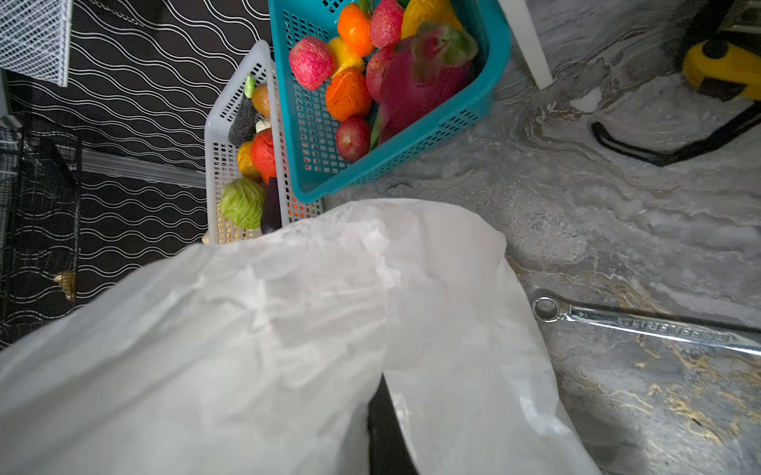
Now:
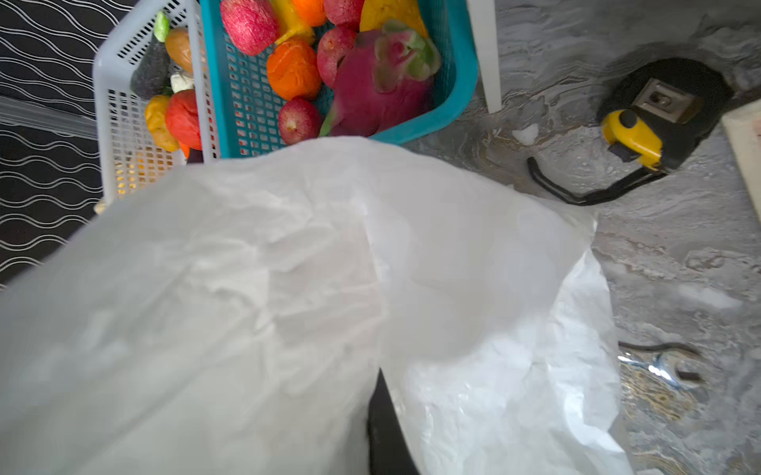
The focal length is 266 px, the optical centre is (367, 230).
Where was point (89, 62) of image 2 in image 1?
[202, 127]
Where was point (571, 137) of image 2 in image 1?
[645, 91]
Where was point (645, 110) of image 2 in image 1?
[737, 32]
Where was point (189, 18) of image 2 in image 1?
[268, 74]
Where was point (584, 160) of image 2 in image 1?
[667, 112]
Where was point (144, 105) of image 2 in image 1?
[236, 151]
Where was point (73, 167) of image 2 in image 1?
[190, 210]
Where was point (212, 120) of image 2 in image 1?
[284, 146]
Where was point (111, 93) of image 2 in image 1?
[215, 145]
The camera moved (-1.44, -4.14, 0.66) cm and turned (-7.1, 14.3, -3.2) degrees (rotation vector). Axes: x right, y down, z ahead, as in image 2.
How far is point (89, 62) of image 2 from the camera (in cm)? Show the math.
Same point in image 1: (202, 127)
Lens distortion: small, but non-square pixels can throw off triangulation
Depth: about 49.8 cm
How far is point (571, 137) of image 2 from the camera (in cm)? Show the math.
Same point in image 1: (645, 91)
Lens distortion: small, but non-square pixels can throw off triangulation
Depth: about 23.8 cm
